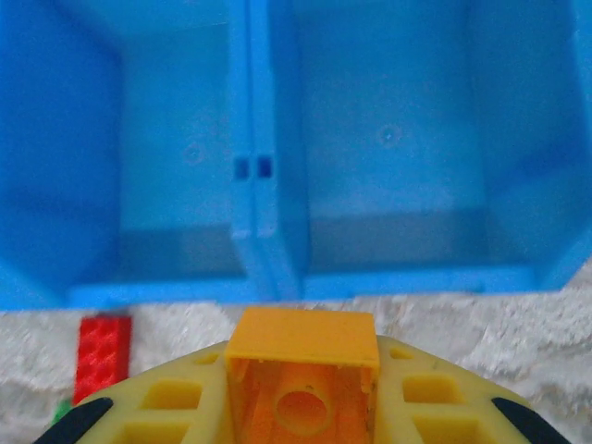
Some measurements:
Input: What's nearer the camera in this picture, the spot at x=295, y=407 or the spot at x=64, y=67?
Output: The spot at x=295, y=407
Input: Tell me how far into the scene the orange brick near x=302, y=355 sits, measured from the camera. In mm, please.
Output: Around 71 mm
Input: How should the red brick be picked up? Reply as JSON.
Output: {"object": "red brick", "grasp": "pinch it by its opposite long sides", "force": "light but firm", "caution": "avoid bumping the nearby blue bin"}
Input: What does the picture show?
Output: A yellow and orange gripper with dark tips is in front of two empty blue bins, with a red studded toy brick lying on a whitish, textured surface nearby.
